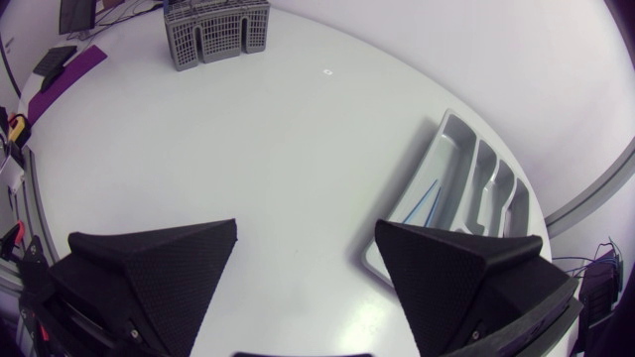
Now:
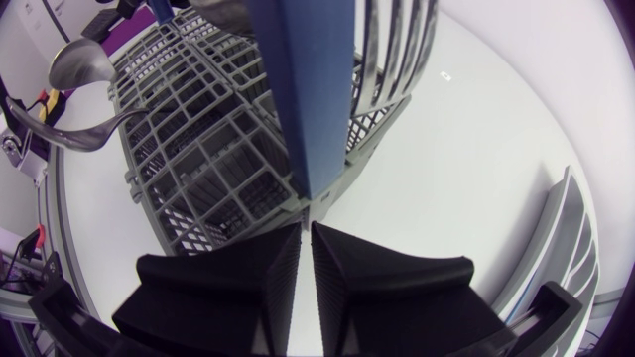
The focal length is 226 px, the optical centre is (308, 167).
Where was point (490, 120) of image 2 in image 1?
[364, 91]
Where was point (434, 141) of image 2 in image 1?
[312, 108]
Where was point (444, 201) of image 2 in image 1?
[323, 142]
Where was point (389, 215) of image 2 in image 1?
[282, 153]
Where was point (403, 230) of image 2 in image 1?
[294, 161]
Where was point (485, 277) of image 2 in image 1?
[377, 189]
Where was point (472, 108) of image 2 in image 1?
[347, 86]
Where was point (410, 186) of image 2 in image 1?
[295, 136]
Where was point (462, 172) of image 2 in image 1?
[338, 124]
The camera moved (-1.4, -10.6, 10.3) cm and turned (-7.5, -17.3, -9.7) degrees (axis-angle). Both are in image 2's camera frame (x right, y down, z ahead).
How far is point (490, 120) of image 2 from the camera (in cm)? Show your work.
In image 1: (364, 91)
Lens distortion: too large to triangulate
Depth by eye: about 26.1 cm
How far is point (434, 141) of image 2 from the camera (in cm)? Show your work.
In image 1: (312, 108)
Lens distortion: too large to triangulate
Depth by eye: about 24.4 cm
